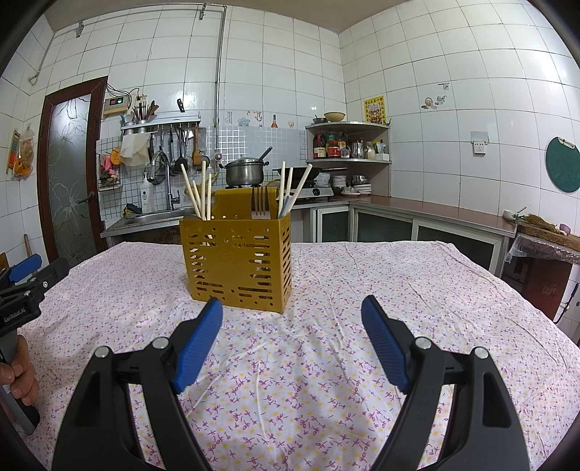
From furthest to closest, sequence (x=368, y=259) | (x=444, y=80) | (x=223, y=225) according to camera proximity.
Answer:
(x=444, y=80) → (x=368, y=259) → (x=223, y=225)

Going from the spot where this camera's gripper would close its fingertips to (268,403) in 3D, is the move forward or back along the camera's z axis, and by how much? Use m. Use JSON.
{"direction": "forward", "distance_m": 0.029}

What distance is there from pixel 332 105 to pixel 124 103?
1.93 metres

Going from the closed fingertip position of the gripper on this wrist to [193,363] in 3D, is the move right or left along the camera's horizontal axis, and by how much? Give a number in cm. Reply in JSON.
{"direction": "left", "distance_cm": 3.9}

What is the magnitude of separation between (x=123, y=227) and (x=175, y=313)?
905 mm

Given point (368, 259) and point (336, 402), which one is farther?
point (368, 259)

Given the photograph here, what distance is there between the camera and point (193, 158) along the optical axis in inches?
55.28

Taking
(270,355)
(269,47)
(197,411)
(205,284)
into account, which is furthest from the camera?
(269,47)

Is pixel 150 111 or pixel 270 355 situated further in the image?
pixel 150 111

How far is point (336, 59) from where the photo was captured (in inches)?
73.46

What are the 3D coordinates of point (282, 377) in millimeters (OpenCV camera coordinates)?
(-7, 137, 188)

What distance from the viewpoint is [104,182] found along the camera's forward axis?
103.5 centimetres

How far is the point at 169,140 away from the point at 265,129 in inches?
31.59

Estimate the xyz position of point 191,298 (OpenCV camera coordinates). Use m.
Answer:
(-0.162, 0.098, 0.332)

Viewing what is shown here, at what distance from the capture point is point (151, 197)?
52.65 inches

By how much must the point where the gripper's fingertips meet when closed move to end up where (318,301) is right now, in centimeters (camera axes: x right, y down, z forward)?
(4.2, 5.9, 19.7)

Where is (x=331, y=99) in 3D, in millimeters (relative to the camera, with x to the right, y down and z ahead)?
(429, -1436, 1958)

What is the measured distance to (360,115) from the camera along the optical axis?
1.93 meters

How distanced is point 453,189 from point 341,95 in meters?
1.52

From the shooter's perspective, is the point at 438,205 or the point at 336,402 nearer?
the point at 336,402

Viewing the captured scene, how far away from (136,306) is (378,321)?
1.180 feet

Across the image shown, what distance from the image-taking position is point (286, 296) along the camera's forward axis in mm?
326

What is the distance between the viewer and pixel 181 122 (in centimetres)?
127.3

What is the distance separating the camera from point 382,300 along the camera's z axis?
0.31 m

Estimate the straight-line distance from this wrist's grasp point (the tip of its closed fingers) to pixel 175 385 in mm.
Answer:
85

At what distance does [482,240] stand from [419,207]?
0.51 m

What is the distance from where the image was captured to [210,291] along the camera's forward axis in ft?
1.05
